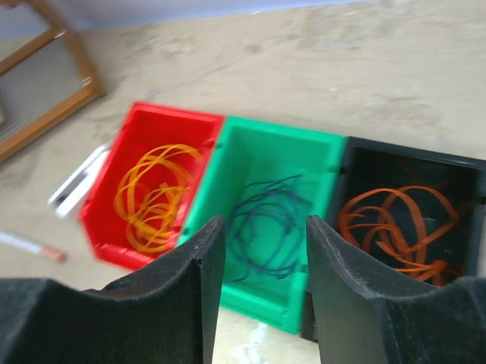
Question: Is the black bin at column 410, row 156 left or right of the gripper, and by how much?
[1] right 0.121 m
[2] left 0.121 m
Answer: 1

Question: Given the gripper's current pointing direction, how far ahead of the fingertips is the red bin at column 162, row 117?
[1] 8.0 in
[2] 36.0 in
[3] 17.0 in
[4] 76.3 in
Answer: 1

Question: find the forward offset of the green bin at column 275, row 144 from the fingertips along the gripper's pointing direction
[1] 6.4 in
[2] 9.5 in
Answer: 1

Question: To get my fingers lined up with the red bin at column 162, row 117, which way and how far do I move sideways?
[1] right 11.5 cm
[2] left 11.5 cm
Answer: 2

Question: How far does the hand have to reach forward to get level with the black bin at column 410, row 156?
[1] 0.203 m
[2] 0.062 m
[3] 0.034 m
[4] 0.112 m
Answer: 4

